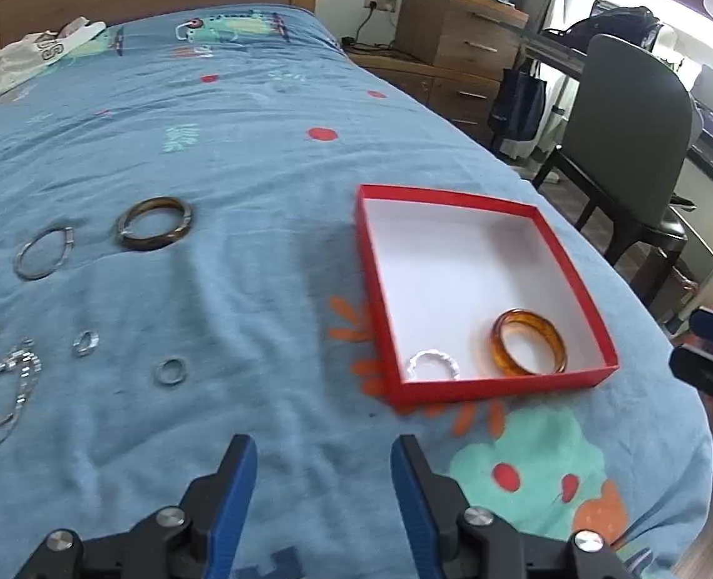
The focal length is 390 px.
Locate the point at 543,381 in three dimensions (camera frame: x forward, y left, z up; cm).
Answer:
(25.4, -13.9, -6.3)

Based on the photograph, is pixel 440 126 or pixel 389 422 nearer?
pixel 389 422

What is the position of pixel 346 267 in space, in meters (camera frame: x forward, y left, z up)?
(0.331, 0.008, 0.019)

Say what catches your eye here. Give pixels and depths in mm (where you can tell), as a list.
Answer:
- twisted silver bangle (433,365)
- dark bangle (154,224)
- red box (442,195): 375 mm
- silver hoop (43,252)
- chain (4,398)
- amber bangle (528,342)

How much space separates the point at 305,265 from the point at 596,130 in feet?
3.35

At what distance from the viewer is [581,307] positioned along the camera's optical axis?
32.1cm

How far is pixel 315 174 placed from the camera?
0.44 meters

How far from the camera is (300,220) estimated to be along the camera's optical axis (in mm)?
368

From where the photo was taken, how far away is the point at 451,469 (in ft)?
0.73

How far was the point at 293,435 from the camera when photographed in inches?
8.59

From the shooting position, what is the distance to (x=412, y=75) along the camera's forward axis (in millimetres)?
1536

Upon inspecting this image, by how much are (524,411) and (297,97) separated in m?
0.64

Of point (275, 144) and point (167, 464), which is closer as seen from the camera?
point (167, 464)

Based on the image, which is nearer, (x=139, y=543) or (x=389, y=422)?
(x=139, y=543)

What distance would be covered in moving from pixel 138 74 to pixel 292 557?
1.01 meters

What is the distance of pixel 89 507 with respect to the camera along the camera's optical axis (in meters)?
0.16

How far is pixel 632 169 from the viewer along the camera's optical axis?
79.7 cm

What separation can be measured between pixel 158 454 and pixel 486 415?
22.2 centimetres
